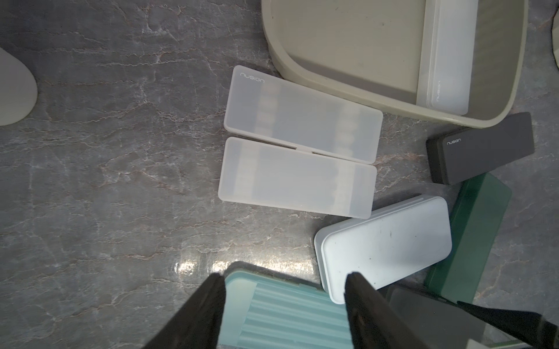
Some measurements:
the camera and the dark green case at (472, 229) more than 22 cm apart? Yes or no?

Yes

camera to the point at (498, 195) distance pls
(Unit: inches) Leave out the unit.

12.4

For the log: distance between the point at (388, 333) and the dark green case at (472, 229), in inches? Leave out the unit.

14.0

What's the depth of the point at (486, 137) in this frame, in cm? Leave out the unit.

30.9

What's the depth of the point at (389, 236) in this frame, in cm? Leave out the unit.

26.2

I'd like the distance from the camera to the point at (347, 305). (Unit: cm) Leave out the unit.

9.5

